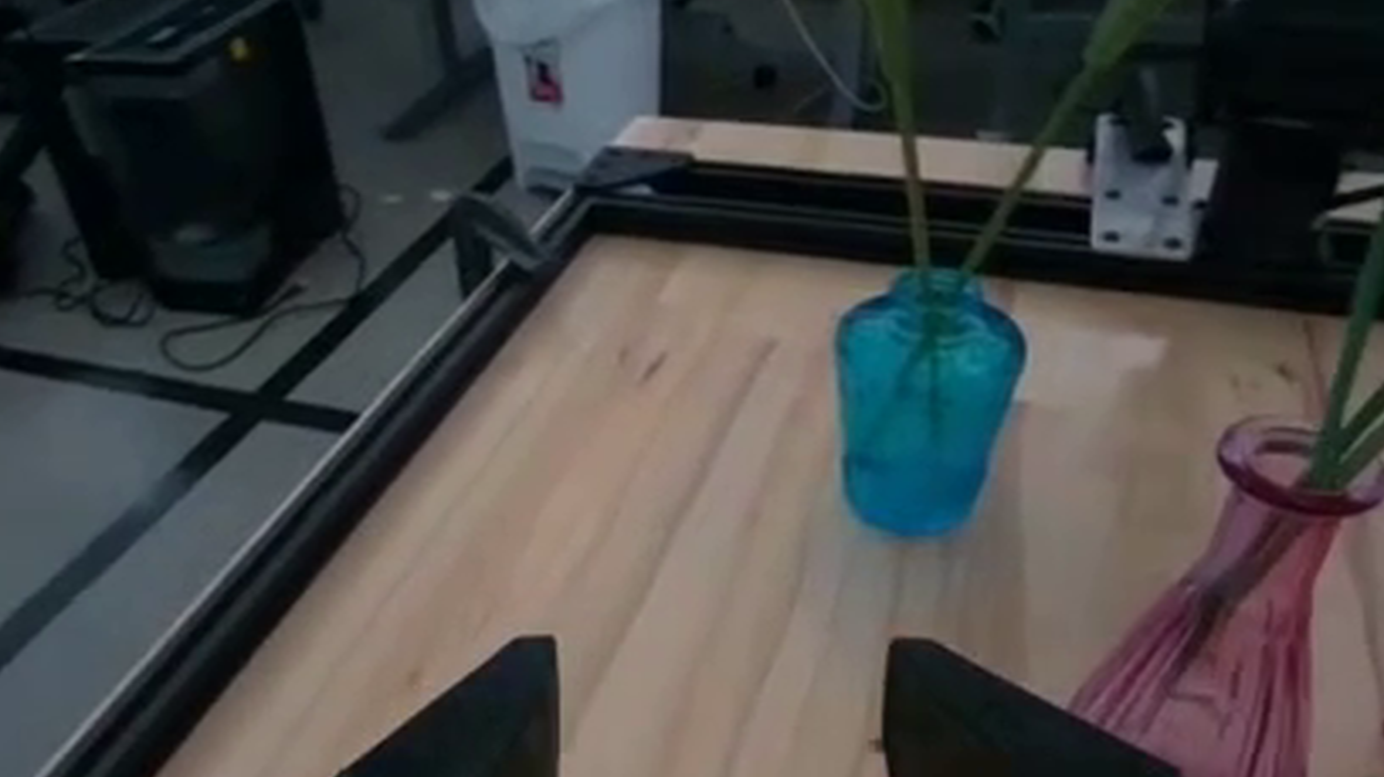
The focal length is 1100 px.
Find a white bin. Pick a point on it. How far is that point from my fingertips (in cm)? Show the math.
Where the fingertips would meet: pixel (740, 698), depth ≈ 11.0 cm
White bin: pixel (561, 35), depth ≈ 234.8 cm
Ahead = object depth - fingertip depth = 234.8 - 11.0 = 223.8 cm
Right of the fingertips ≈ -17.5 cm
Down from the fingertips ≈ -102.7 cm
Straight-line distance = √(ahead² + right² + down²) = √(223.8² + (-17.5)² + (-102.7)²) = 246.9 cm
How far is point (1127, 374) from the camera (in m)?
0.52
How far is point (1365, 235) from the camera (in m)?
0.56
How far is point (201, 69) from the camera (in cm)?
204.5
